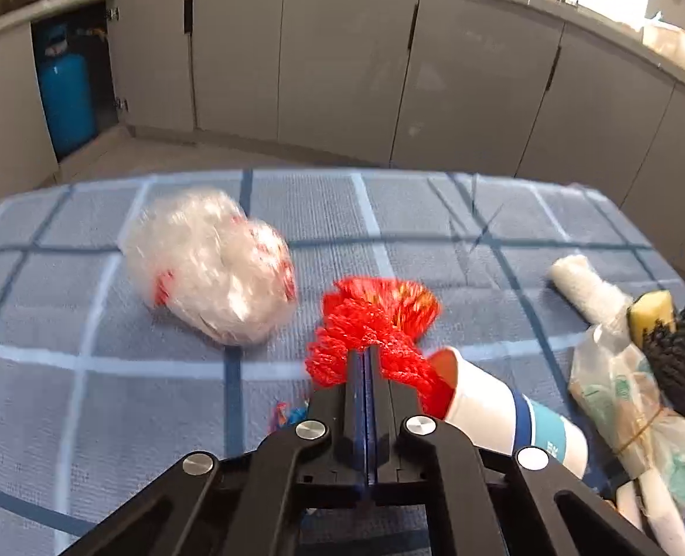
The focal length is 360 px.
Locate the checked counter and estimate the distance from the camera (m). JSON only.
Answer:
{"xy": [68, 352], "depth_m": 0.187}

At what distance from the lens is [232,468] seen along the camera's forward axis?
0.074m

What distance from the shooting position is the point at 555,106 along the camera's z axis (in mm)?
875

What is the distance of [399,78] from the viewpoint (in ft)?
3.250

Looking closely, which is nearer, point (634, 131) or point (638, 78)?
point (638, 78)

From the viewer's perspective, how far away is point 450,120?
3.395ft

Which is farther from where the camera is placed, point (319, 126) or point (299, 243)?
point (319, 126)

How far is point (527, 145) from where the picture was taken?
99.9 centimetres

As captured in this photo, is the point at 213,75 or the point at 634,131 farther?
the point at 213,75

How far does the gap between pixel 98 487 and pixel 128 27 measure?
166.4cm

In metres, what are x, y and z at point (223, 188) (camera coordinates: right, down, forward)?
(-0.112, -0.083, 0.320)

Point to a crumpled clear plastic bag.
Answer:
(212, 270)

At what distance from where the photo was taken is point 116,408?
17.1 cm

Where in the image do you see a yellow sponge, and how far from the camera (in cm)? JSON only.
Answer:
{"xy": [651, 313], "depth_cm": 18.9}

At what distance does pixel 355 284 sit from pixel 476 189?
0.216m

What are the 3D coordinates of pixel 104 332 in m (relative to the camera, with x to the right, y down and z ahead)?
(-0.160, 0.037, 0.203)

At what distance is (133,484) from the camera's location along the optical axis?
0.143 m

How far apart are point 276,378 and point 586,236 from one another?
0.349 meters

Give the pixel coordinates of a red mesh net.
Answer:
(361, 334)

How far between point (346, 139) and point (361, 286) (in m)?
1.100

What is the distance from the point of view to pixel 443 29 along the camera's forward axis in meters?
0.839

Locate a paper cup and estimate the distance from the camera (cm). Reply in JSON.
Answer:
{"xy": [502, 419], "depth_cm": 11.7}
